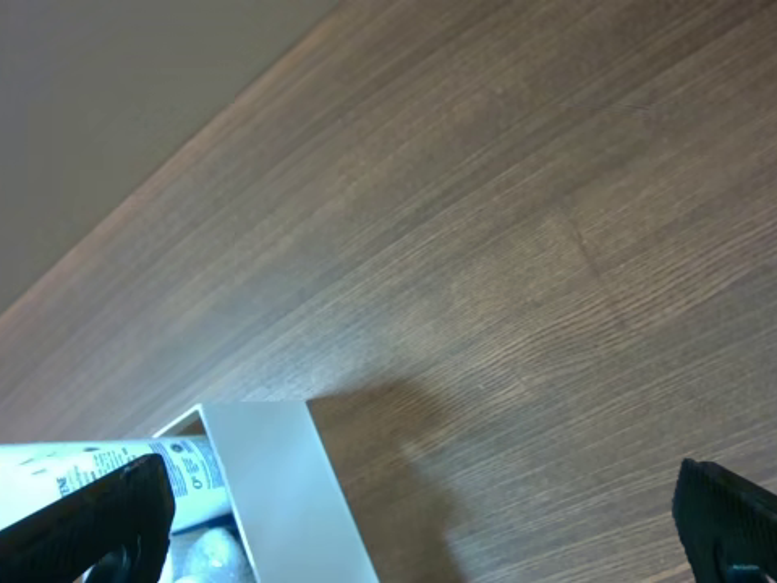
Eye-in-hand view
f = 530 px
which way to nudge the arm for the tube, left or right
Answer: Left
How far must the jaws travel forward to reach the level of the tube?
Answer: 10.6 cm
